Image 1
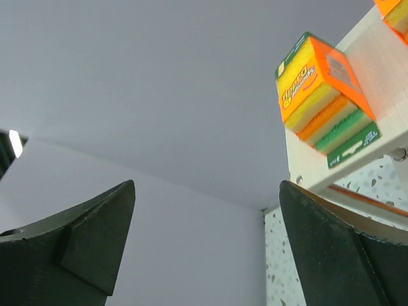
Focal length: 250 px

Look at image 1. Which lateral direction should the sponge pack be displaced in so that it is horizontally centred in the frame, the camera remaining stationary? left
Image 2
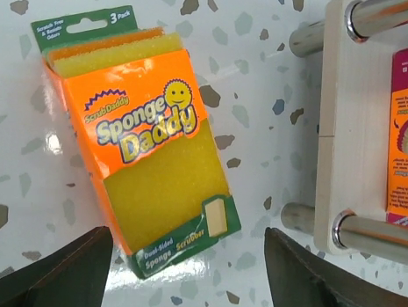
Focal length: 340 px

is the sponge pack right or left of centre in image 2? left
